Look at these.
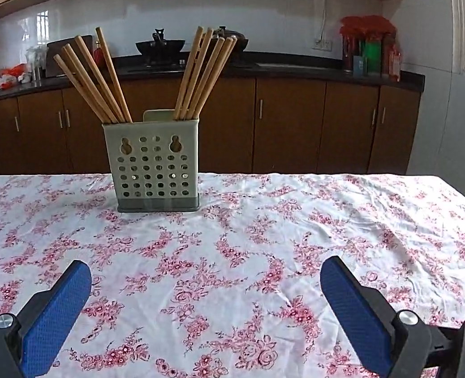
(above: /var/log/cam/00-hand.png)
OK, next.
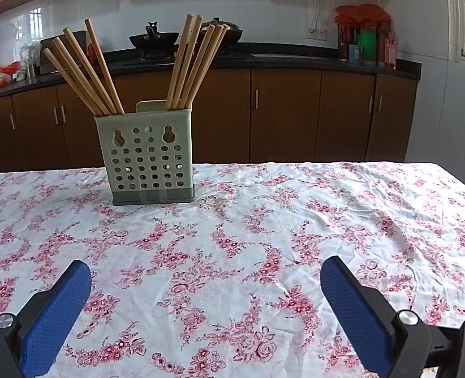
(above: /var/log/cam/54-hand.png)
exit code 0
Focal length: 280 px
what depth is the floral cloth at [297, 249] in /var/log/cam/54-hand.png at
0.32 m.
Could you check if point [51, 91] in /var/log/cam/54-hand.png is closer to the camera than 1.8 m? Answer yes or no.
Yes.
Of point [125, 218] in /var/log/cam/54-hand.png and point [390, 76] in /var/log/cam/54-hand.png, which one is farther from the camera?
Point [390, 76] in /var/log/cam/54-hand.png.
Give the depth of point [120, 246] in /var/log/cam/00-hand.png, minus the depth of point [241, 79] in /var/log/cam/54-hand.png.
-1.08 m.
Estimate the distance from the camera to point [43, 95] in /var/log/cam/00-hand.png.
1.32 m.
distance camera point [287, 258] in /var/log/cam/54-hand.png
0.31 m.
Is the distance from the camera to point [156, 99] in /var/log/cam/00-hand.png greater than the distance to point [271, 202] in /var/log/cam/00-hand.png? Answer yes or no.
Yes.
